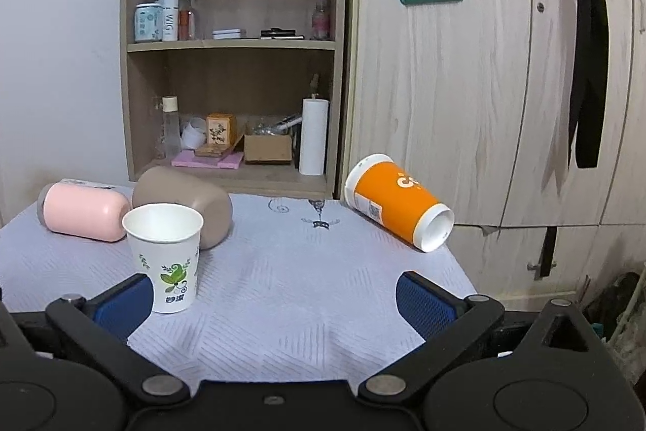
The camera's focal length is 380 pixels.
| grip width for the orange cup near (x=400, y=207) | 2.7 in. |
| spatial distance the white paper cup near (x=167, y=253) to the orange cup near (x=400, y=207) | 10.9 in. |
